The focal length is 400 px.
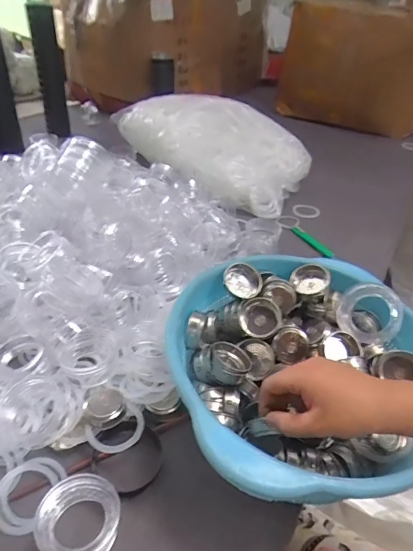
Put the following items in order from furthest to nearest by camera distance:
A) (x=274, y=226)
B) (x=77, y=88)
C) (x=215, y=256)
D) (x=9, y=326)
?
(x=77, y=88) > (x=274, y=226) > (x=215, y=256) > (x=9, y=326)

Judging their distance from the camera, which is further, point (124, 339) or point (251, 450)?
point (124, 339)

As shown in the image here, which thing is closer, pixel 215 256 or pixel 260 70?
pixel 215 256

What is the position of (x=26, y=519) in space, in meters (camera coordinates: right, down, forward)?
(-0.164, 0.222, 0.363)

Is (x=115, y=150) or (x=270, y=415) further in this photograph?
(x=115, y=150)

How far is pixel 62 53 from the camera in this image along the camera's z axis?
4.696 feet

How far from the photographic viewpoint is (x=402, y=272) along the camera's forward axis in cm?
164.1

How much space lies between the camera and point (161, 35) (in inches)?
48.10

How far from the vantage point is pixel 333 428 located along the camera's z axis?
1.062ft

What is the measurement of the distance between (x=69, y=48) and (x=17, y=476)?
1434mm

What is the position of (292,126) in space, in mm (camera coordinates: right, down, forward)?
(330, -572, 1529)

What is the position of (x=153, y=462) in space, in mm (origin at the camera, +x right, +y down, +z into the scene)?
(-54, 190, 404)

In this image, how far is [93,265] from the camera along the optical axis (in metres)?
0.521

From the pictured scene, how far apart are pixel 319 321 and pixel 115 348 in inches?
9.79

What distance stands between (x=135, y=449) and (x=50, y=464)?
8.4cm

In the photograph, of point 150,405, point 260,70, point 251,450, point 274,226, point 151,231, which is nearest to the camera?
point 251,450

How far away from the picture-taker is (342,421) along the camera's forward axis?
32.2 centimetres

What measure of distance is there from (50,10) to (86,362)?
98.0 cm

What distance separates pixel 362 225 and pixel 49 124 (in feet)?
3.911

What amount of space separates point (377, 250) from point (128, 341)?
1.446 meters

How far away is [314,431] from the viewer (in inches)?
12.92

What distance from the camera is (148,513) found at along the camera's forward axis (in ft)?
1.216

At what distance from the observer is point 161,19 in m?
1.209
